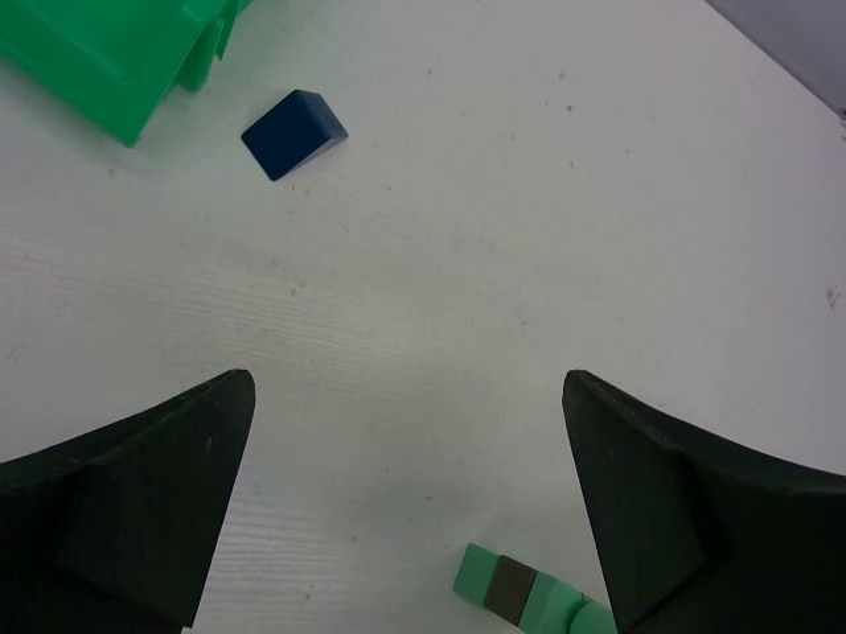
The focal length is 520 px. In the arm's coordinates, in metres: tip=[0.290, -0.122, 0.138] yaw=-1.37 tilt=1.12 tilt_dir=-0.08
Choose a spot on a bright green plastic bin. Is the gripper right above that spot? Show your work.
Bright green plastic bin: pixel (113, 56)
Going straight down, the gripper lands at: (281, 415)
Error right in the picture ≈ -0.090 m
Error up in the picture ≈ 0.137 m
Picture right, in the arm's axes = (cos(yaw), sin(yaw)) = (cos(-1.37), sin(-1.37)) = (0.199, -0.980)
Picture up, in the arm's axes = (-sin(yaw), cos(yaw)) = (0.980, 0.199)
Move = error right * picture right + error up * picture up = -0.090 * (0.199, -0.980) + 0.137 * (0.980, 0.199) = (0.116, 0.115) m
Goal = tip + move = (0.290, -0.122) + (0.116, 0.115) = (0.406, -0.007) m
Distance to move = sqrt(0.116^2 + 0.115^2) = 0.163 m
Lined up (within 0.02 m)? 0.163 >= 0.02, so no
